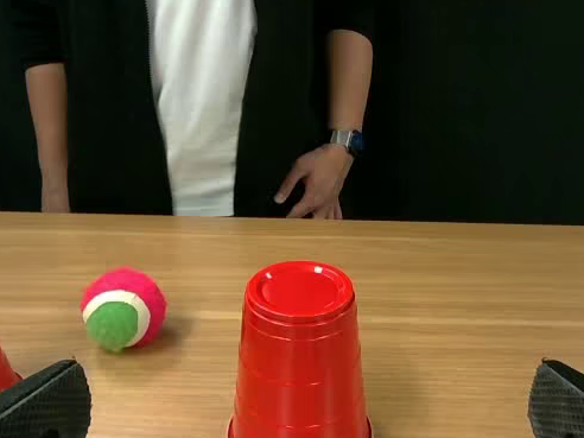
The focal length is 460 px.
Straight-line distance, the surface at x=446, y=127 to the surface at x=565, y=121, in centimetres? 21.7
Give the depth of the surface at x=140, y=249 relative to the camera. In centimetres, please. 56.3
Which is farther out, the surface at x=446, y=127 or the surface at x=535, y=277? surface at x=446, y=127
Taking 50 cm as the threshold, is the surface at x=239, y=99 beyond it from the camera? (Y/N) Y
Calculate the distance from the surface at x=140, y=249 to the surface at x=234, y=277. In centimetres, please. 13.9
